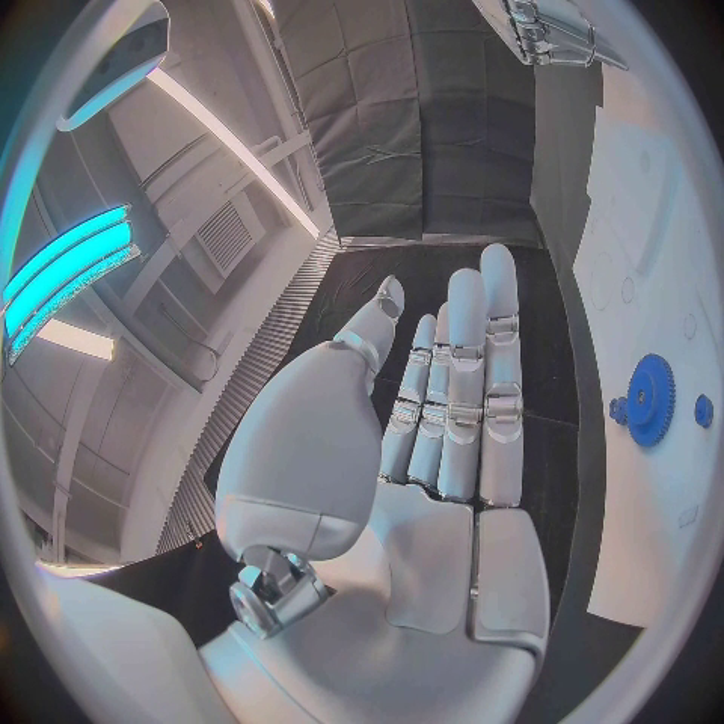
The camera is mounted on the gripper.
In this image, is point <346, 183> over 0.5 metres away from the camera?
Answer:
Yes
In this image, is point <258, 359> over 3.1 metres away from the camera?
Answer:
No
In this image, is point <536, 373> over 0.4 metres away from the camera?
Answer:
Yes
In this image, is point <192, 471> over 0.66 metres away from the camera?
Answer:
Yes
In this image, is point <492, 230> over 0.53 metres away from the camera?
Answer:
Yes
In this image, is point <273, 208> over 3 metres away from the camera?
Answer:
No
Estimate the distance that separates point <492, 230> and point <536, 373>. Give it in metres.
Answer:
0.716 metres
